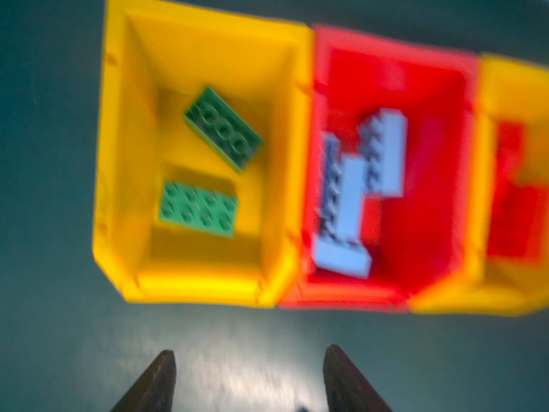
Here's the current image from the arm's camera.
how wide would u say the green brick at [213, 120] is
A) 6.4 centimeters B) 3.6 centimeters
B)
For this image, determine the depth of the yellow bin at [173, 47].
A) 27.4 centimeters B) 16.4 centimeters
B)
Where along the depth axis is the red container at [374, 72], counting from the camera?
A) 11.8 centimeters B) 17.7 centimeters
B)
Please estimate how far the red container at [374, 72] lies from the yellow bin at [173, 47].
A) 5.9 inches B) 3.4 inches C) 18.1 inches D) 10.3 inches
A)
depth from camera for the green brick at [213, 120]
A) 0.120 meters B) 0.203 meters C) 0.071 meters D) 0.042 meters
B)
